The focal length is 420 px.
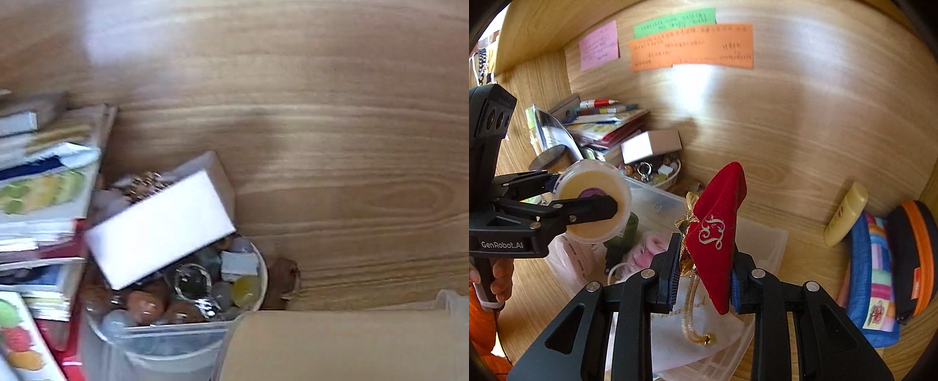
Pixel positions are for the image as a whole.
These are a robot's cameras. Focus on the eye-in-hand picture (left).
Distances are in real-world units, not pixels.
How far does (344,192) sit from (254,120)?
84 millimetres

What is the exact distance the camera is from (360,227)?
29.9 cm

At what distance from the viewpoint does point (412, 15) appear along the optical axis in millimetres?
221

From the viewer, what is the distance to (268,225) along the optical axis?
29.1 cm

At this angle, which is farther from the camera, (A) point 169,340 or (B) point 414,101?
(B) point 414,101

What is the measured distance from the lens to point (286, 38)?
228 millimetres

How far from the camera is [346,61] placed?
0.236 m

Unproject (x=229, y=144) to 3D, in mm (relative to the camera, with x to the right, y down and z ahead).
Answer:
(-4, -29, 260)

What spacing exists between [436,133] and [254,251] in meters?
0.150

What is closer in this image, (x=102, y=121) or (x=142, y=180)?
(x=102, y=121)

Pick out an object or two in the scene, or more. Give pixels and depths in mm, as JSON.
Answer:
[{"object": "tabletop", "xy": [386, 265], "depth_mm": 319}]

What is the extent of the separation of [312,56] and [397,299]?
191 mm

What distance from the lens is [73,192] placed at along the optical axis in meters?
0.163

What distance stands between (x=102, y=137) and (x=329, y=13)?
13.9cm

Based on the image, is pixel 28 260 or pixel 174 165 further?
pixel 174 165

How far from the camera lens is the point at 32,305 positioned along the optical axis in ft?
0.549

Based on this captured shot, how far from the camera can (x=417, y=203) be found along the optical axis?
29.4 centimetres

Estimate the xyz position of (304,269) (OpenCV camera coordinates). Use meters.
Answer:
(0.054, 0.061, 0.313)
